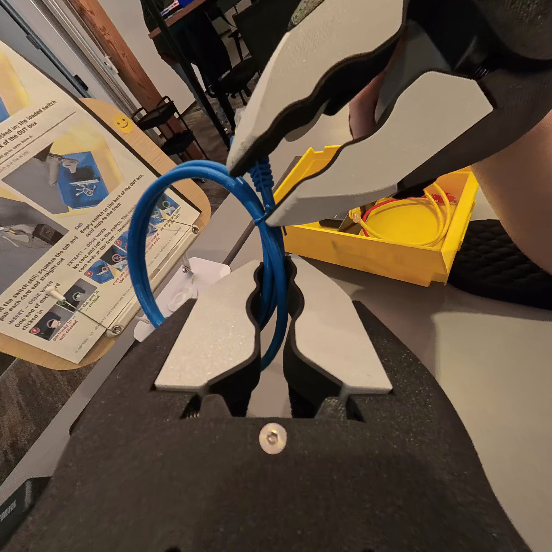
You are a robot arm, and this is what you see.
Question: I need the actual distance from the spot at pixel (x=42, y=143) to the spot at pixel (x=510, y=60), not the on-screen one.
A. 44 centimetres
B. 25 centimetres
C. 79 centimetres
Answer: A.

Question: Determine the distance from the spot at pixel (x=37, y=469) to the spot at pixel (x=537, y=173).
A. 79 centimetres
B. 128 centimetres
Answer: A.

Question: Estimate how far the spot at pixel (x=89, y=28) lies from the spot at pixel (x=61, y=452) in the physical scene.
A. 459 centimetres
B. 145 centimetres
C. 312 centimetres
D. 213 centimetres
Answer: C.

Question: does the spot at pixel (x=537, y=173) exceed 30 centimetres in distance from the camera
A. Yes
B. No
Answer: B.

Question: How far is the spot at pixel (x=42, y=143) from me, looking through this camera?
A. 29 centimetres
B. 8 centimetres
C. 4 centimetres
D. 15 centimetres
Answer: A.

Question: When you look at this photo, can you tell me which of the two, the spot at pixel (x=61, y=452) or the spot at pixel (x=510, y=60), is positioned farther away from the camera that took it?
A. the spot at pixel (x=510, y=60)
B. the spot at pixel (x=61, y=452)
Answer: B.

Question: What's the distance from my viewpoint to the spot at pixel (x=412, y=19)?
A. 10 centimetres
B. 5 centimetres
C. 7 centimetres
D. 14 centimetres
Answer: A.

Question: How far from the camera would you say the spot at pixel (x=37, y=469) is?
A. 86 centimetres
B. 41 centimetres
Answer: B.

